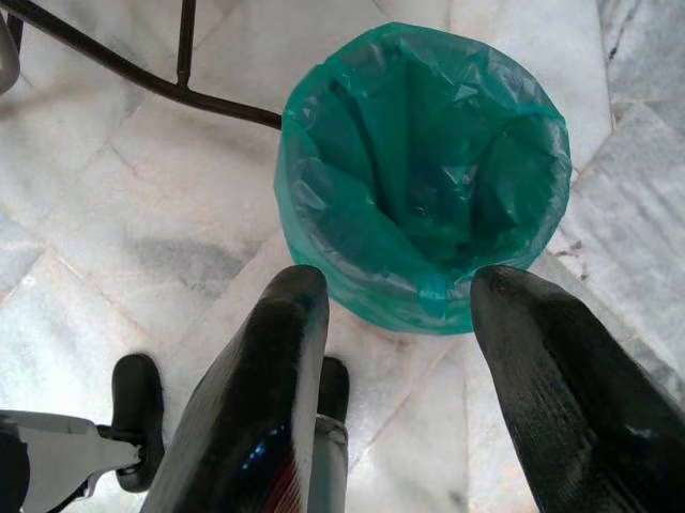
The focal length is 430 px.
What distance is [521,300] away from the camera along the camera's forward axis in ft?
0.253

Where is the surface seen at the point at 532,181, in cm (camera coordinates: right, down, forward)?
(18.7, -7.5, 42.8)

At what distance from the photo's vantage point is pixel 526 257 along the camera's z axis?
1.335 feet

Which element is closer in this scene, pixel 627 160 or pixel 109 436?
pixel 109 436

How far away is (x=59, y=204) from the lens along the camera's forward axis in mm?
702

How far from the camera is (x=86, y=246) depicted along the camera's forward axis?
0.688m

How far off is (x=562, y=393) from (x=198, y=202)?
0.693m

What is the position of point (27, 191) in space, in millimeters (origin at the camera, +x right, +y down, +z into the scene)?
(-522, -107, 708)

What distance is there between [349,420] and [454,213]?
0.338m

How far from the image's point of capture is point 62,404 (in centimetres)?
65.1

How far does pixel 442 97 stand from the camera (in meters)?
0.441

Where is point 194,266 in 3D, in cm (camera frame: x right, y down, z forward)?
(-23.4, 1.7, 67.7)

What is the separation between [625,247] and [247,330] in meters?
0.771

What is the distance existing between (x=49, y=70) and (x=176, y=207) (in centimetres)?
34.7

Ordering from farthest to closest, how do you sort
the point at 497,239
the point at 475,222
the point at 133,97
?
the point at 133,97 → the point at 475,222 → the point at 497,239

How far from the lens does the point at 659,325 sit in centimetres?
66.5

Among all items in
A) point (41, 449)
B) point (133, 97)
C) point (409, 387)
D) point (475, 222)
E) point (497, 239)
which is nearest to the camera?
point (41, 449)

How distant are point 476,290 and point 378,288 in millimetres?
290

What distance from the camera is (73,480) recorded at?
41.5 cm

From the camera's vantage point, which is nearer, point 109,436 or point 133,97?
point 109,436

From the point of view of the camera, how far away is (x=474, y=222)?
0.577 meters

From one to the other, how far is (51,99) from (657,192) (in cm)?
102.2

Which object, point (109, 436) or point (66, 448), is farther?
point (109, 436)
